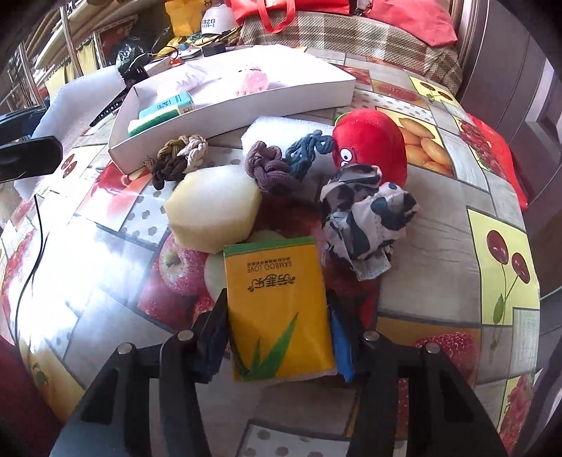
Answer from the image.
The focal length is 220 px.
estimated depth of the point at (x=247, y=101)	18.4 centimetres
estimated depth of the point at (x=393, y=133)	11.9 centimetres
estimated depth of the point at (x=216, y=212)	13.3 centimetres
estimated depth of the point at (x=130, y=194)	17.6 centimetres
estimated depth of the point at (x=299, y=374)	8.5 centimetres
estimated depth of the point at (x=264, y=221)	15.5 centimetres
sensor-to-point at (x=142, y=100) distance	28.9 centimetres
